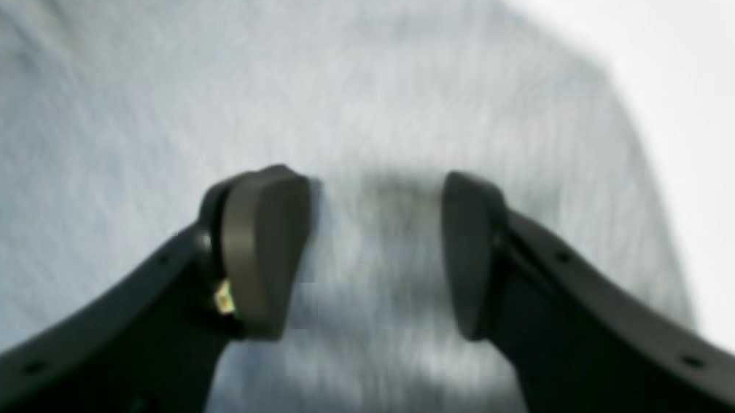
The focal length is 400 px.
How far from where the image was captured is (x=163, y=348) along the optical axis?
70 millimetres

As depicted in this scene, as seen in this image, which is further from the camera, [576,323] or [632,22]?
[632,22]

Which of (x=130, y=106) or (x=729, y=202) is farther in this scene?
(x=130, y=106)

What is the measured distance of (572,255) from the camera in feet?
0.253

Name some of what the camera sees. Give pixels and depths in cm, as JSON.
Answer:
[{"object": "T-shirt", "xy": [79, 138], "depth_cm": 17.1}]

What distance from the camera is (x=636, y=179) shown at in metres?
0.121

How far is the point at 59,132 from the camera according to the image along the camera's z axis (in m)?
0.174

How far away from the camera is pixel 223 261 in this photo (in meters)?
0.081

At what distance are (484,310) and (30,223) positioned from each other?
18.7cm

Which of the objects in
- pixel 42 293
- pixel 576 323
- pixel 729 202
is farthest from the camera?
pixel 42 293

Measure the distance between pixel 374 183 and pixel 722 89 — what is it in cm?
11.0

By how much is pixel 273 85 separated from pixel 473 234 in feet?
0.338

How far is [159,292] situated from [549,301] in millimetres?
69

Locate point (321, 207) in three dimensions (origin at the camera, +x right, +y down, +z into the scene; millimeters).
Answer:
(-16, 0, 140)

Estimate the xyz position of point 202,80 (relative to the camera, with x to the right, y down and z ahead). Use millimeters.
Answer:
(-67, -51, 163)

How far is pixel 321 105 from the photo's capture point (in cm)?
14.9

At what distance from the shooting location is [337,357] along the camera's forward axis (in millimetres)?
128

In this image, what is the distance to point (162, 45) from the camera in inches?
6.73
